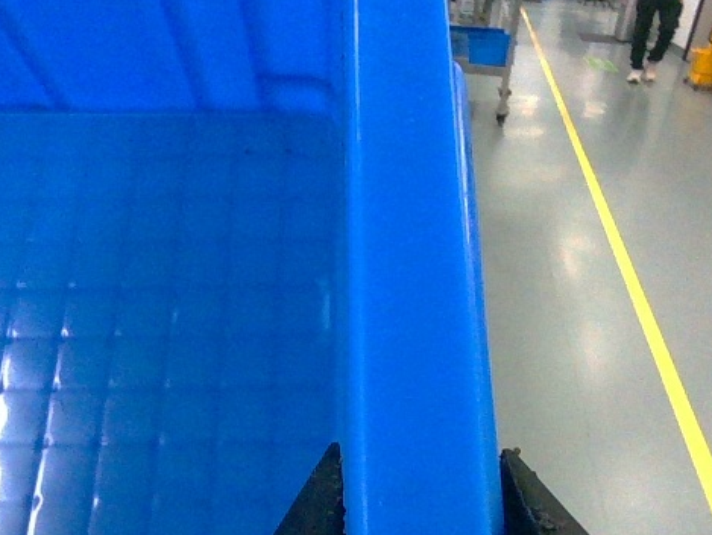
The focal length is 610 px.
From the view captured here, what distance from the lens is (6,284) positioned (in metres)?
0.254

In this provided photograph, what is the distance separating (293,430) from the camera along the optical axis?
22.2 centimetres

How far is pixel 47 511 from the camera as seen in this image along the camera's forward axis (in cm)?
21.3

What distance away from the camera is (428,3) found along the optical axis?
0.335 feet

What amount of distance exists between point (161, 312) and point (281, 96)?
0.108m

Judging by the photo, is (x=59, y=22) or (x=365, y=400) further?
(x=59, y=22)

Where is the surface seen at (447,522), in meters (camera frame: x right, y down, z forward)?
(0.011, 0.030, 0.070)

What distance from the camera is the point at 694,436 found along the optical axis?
1646 mm

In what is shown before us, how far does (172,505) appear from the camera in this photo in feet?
0.695

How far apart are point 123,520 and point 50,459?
3.8cm

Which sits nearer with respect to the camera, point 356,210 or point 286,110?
point 356,210

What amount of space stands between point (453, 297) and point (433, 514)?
2.7cm

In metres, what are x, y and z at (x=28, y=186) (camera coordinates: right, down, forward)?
(-0.145, -0.036, 0.273)

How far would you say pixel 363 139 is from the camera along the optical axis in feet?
0.299

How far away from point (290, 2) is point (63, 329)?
154 mm

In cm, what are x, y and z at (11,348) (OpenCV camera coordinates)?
(-13.8, 3.3, 24.2)

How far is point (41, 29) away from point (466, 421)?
0.244 m

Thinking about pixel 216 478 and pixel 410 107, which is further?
pixel 216 478

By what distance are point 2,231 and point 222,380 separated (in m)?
0.121

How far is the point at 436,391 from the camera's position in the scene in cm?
7.6

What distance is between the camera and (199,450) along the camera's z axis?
0.724ft
